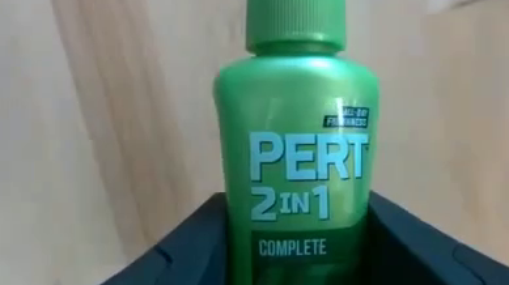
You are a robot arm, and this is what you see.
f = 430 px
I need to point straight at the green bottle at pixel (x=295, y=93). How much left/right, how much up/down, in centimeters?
left: 0.4 cm and up: 3.6 cm
